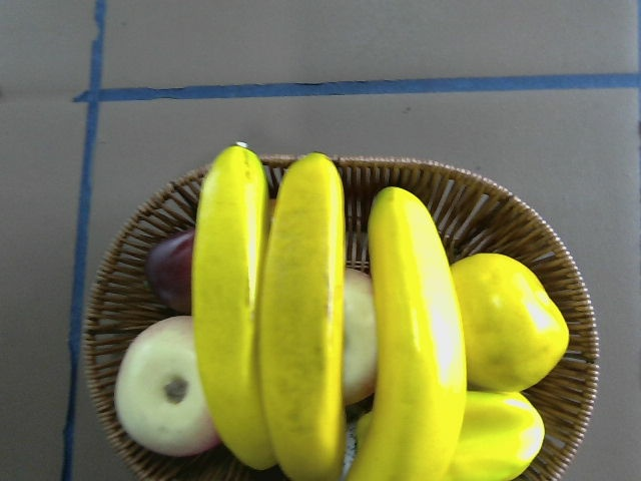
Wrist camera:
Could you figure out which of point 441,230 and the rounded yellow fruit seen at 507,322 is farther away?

Point 441,230

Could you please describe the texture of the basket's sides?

The basket's sides have a woven, wicker-like texture with many thin brown strands.

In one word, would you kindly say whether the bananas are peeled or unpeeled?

Unpeeled

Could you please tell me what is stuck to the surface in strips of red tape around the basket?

The strips of tape on the surface are actually blue, not red.

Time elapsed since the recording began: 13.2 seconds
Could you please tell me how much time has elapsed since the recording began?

13.2 seconds

